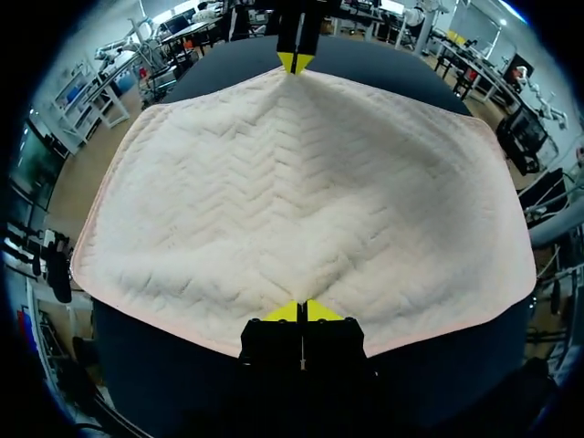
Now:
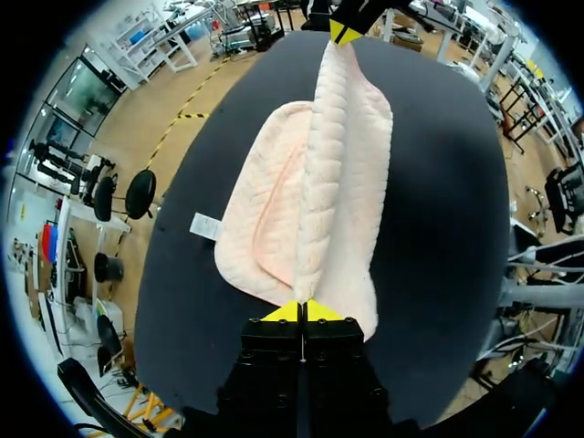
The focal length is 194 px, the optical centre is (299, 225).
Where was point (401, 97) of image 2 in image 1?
[354, 74]
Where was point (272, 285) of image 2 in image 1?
hidden
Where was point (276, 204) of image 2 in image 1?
[234, 238]
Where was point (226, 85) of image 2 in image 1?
hidden
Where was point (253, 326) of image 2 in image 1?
on the gripper
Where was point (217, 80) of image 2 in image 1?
hidden
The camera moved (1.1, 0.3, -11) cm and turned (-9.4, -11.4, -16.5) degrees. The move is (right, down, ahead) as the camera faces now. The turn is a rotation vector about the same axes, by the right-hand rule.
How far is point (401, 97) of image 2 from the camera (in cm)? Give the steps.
Match in image 1: (354, 74)
Lens distortion: too large to triangulate
Estimated depth ≈ 29.0 cm
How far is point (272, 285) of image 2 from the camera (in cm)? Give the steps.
Match in image 1: hidden, so can't triangulate
Estimated depth ≈ 24.8 cm
